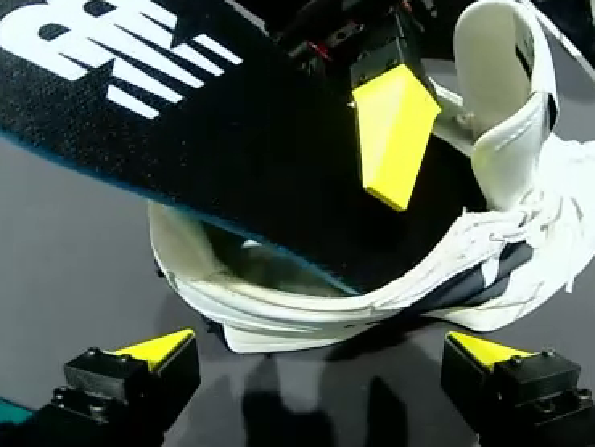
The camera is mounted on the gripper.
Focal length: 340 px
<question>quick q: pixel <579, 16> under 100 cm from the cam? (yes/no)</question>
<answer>no</answer>
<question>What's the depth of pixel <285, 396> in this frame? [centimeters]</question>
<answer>about 18.4 cm</answer>
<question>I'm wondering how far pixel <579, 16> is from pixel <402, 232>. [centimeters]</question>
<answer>about 304.0 cm</answer>
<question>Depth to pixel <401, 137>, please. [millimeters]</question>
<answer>about 91 mm</answer>
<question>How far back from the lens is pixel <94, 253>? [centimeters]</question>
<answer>about 24.3 cm</answer>
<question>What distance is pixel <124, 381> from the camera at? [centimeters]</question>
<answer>about 6.3 cm</answer>
